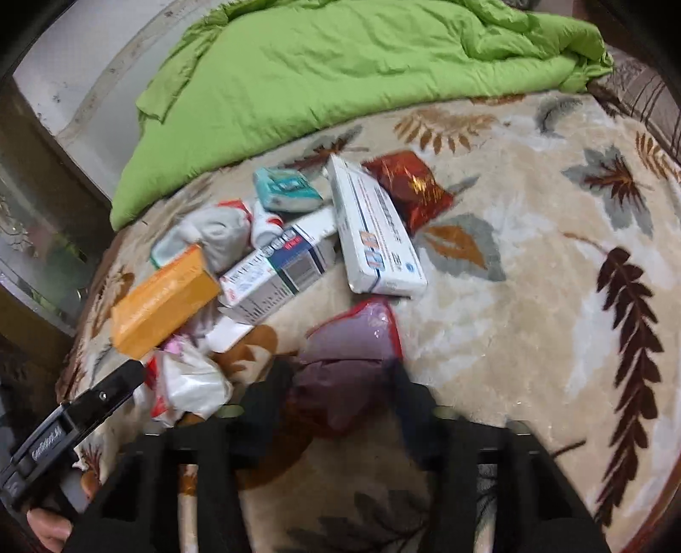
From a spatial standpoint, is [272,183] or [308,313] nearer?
[308,313]

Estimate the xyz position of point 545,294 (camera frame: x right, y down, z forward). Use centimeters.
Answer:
(12.5, 0.0, 11.9)

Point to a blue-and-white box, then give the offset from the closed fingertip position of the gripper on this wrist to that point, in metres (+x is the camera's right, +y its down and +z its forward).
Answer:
(281, 264), offset (-0.037, -0.056, 0.039)

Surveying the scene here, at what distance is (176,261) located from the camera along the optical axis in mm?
178

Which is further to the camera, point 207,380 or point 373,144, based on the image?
point 373,144

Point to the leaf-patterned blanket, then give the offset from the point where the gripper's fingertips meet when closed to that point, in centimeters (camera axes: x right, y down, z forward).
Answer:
(531, 275), offset (12.0, -4.8, -0.1)

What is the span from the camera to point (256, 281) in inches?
6.61

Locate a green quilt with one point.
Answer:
[340, 63]

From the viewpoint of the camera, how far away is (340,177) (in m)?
0.17

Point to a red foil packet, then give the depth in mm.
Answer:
(409, 187), 175 mm

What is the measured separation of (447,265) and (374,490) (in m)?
0.14

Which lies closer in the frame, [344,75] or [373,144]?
[373,144]

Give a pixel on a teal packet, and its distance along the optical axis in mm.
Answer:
[285, 189], 225 mm

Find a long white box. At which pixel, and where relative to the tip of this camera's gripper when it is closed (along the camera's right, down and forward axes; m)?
(373,229), offset (0.022, -0.076, 0.024)

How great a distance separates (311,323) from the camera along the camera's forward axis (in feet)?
0.58

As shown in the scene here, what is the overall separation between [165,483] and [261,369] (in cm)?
12.2

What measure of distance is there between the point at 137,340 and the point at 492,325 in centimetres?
24.2

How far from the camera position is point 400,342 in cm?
13.6

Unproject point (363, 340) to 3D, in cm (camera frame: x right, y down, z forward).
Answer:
(1.3, 2.3, 12.5)

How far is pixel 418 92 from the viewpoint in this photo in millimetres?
292

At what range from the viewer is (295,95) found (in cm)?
34.2

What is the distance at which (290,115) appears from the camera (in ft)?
1.13

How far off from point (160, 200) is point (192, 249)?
451 millimetres
